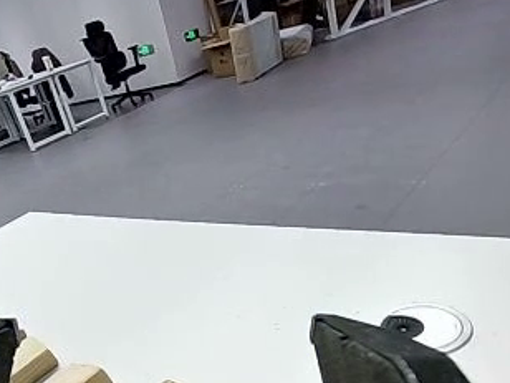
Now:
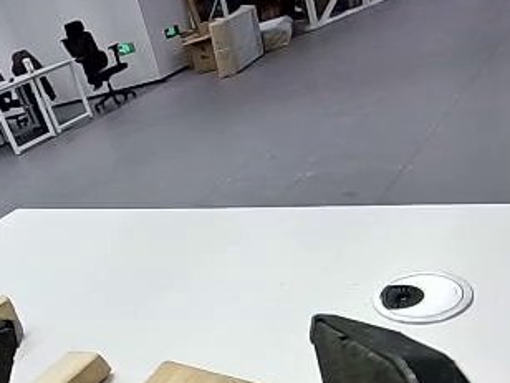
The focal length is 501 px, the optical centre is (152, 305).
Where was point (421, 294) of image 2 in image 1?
[421, 326]
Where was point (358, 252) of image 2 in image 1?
[362, 279]
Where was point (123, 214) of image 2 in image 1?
[133, 224]
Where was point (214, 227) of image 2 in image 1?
[222, 244]
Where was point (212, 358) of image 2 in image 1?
[212, 379]
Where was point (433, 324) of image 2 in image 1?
hidden
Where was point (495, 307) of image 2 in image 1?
[493, 345]
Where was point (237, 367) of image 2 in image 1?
out of view
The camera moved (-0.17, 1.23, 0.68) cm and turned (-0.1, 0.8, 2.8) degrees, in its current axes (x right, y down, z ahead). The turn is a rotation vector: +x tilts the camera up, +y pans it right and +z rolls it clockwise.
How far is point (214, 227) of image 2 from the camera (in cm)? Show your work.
Match in image 1: (222, 244)
Lens distortion: small
Corrected for the turn = (222, 244) rotated by (0.1, -0.8, -2.8) degrees = (212, 240)
Disparity in y = 240 - 227 = 13 px
Pixels from centre = 240 - 305 = -65 px
Depth = (focal length × move down - pixels from centre × move ahead) / disparity = (501 × 1.23 - (-65) × 0.68) / 13 = (616.23 - (-44.2)) / 13 = 660.43 / 13 = 50.8 cm
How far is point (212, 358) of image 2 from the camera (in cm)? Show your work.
Match in image 1: (212, 379)
Lens distortion: small
Corrected for the turn = (212, 379) rotated by (0.1, -0.8, -2.8) degrees = (208, 375)
Disparity in y = 375 - 358 = 17 px
Pixels from centre = 375 - 305 = 70 px
Depth = (focal length × move down - pixels from centre × move ahead) / disparity = (501 × 1.23 - 70 × 0.68) / 17 = (616.23 - 47.6) / 17 = 568.63 / 17 = 33.4 cm
